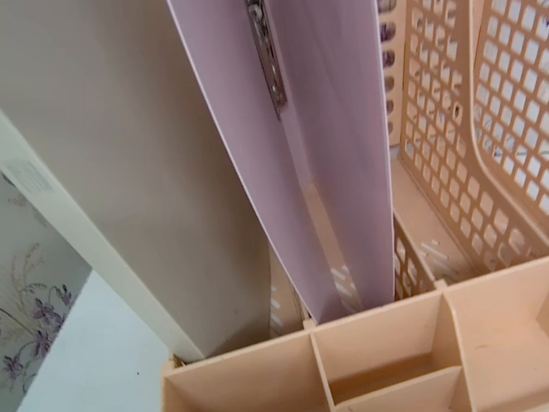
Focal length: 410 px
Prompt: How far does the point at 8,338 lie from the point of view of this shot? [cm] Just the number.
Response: 39.1

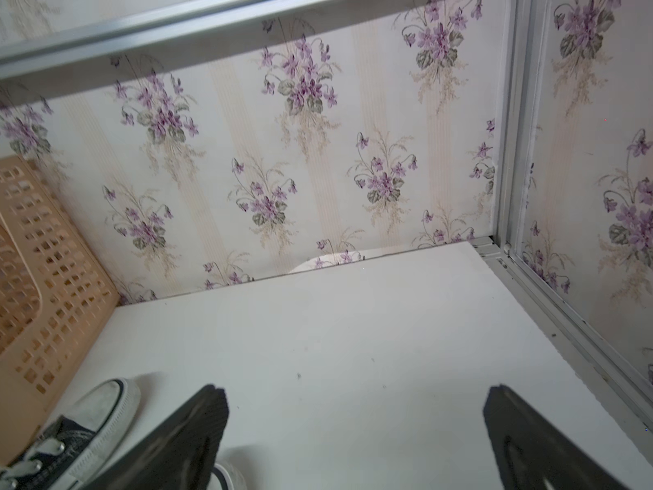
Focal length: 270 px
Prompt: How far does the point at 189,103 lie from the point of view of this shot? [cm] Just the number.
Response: 44.2

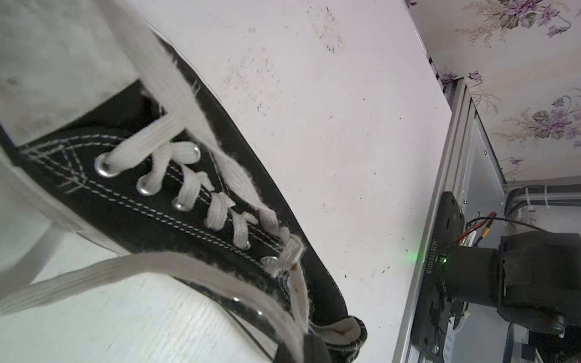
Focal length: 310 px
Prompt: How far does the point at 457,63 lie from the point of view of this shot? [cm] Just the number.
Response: 51.2

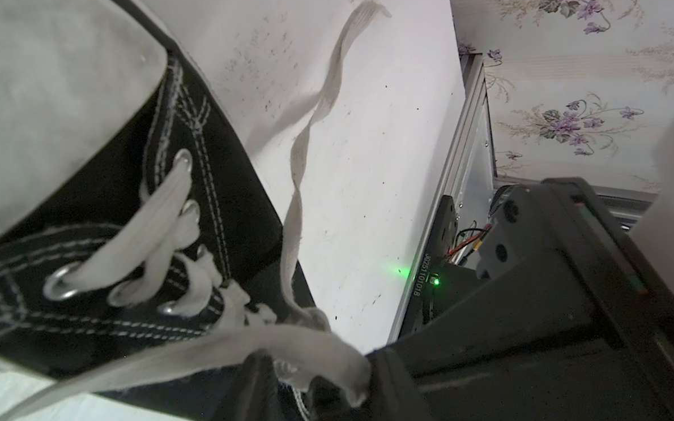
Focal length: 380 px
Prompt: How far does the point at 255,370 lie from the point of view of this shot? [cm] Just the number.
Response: 9.0

